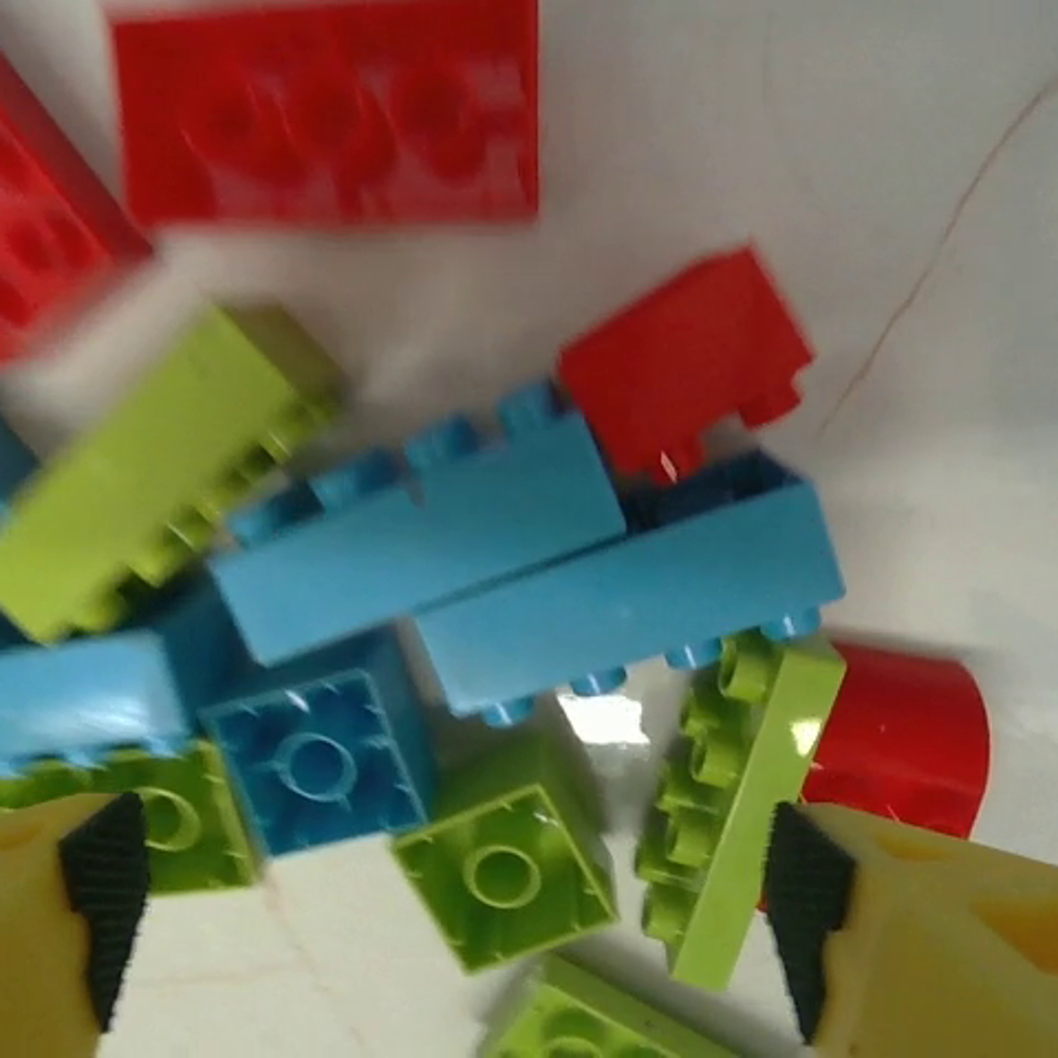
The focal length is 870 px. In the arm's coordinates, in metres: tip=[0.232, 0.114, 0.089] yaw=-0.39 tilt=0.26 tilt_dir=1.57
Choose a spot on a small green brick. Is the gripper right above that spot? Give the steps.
Small green brick: pixel (510, 876)
Going straight down, the gripper lands at: (485, 675)
Gap right in the image ≈ 0.005 m
Gap up in the image ≈ -0.046 m
Image right, in the arm's axes = (cos(yaw), sin(yaw)) = (cos(-0.39), sin(-0.39)) = (0.925, -0.380)
Image up, in the arm's axes = (-sin(yaw), cos(yaw)) = (0.380, 0.925)
Move = gap right × image right + gap up × image up = 0.005 × (0.925, -0.380) + (-0.046) × (0.380, 0.925) = (-0.013, -0.044) m
New position = tip + move = (0.232, 0.114) + (-0.013, -0.044) = (0.219, 0.070) m
Length of the move = √((-0.013)² + (-0.044)²) = 0.046 m
Lined up (within 0.02 m)? 0.046 ≥ 0.02, so no
